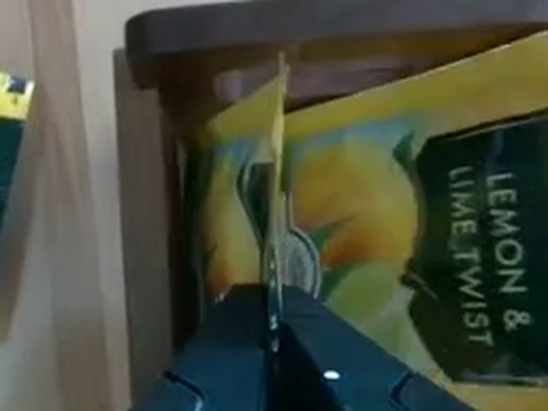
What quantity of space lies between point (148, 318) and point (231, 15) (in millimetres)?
55

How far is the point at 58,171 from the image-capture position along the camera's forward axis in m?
0.167

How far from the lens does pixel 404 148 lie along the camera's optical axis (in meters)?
0.121

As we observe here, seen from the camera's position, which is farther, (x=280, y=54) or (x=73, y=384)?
(x=73, y=384)

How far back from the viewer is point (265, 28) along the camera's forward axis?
107 millimetres

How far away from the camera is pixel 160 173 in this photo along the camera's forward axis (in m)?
0.121

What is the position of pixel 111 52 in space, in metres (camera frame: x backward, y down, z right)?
(-0.169, -0.038, -0.041)

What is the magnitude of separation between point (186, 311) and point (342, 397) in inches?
2.21

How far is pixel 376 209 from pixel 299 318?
0.036 meters

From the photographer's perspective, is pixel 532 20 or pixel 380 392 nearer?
pixel 380 392

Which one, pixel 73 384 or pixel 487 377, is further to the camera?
pixel 73 384

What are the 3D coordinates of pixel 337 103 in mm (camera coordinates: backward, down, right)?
(-122, -18, 11)

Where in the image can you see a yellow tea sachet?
(278, 231)

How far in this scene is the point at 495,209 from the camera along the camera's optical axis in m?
0.115

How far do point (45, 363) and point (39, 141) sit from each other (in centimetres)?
5.4

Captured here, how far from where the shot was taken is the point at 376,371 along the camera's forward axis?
0.251ft

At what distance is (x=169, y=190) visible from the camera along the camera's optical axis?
4.80 inches

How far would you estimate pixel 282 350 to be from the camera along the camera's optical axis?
0.294 ft
